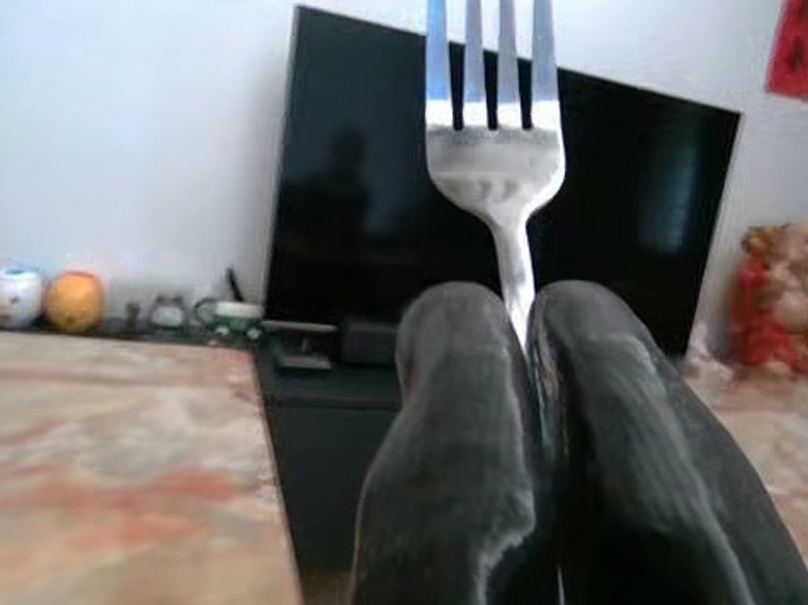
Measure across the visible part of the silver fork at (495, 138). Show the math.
Physical size ≈ 2.5 cm
Edge pixels: (426, 138), (562, 138)
Size in the image = 562 − 426 = 136 px
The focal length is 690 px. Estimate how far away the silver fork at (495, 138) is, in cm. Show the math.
Depth = focal length × physical size / size in the image = 690 × 2.5 / 136 = 12.7 cm
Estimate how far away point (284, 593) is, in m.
0.344
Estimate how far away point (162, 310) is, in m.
1.384
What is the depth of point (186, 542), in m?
0.375
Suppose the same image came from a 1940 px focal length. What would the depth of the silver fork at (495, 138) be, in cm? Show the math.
Depth = focal length × physical size / size in the image = 1940 × 2.5 / 136 = 35.7 cm
